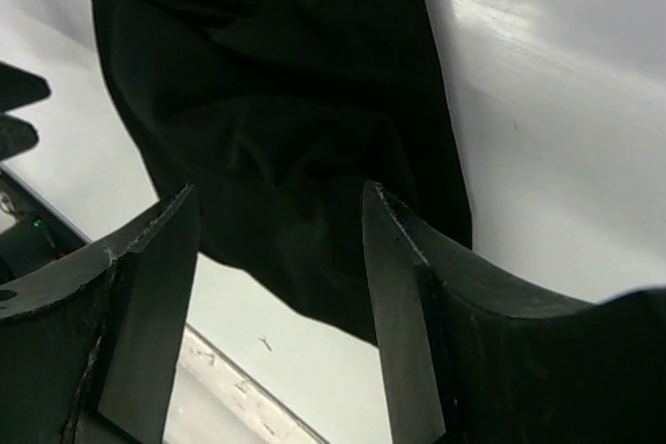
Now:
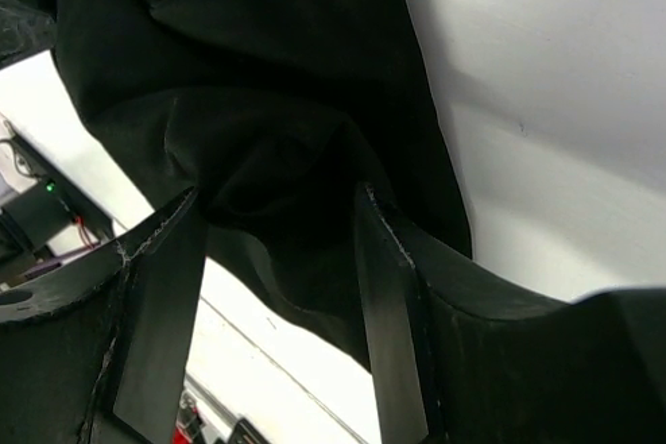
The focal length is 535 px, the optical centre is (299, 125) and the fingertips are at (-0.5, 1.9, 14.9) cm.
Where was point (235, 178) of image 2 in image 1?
[296, 160]
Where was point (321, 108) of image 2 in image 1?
[361, 110]
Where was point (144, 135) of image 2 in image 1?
[214, 133]
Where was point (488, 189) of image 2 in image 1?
[488, 179]
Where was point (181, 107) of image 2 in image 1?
[250, 109]
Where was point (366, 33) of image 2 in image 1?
[400, 51]
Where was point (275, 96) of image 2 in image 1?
[323, 101]
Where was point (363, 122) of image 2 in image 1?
[392, 122]
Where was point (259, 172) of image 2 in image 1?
[315, 156]
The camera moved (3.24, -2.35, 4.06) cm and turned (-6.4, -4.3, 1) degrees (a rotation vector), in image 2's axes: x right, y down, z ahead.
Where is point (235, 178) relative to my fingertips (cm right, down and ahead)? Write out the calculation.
Same point in image 1: (296, 160)
Lens distortion: small
Corrected for the turn = (296, 160) rotated by (6.4, 4.3, -1) degrees = (336, 100)
Disparity in x = 336 - 235 = 101 px
Pixels from centre = 336 - 299 = 37 px
Depth = (focal length * move right - pixels from centre * move ahead) / disparity = (535 * 3.24 - 37 * 4.06) / 101 = (1733.4 - 150.22) / 101 = 1583.18 / 101 = 15.7 cm
Right of the camera = (x - centre x) * depth / focal length = (235 - 299) * 15.7 / 535 = -1.9 cm
Down from the camera = (y - centre y) * depth / focal length = (178 - 125) * 15.7 / 535 = 1.6 cm
Offset = (right, down, depth) - fingertips = (-1.9, 1.6, 15.7) - (-0.5, 1.9, 14.9) = (-1.4, -0.3, 0.8) cm
Between the fingers? maybe
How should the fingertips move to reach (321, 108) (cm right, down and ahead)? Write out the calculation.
Same point in image 1: (361, 110)
Lens distortion: small
Corrected for the turn = (361, 110) rotated by (6.4, 4.3, -1) degrees = (402, 48)
Disparity in x = 402 - 321 = 81 px
Pixels from centre = 402 - 299 = 103 px
Depth = (focal length * move right - pixels from centre * move ahead) / disparity = (535 * 3.24 - 103 * 4.06) / 81 = (1733.4 - 418.18) / 81 = 1315.22 / 81 = 16.2 cm
Right of the camera = (x - centre x) * depth / focal length = (321 - 299) * 16.2 / 535 = 0.7 cm
Down from the camera = (y - centre y) * depth / focal length = (108 - 125) * 16.2 / 535 = -0.5 cm
Offset = (right, down, depth) - fingertips = (0.7, -0.5, 16.2) - (-0.5, 1.9, 14.9) = (1.2, -2.4, 1.3) cm
Between the fingers? no
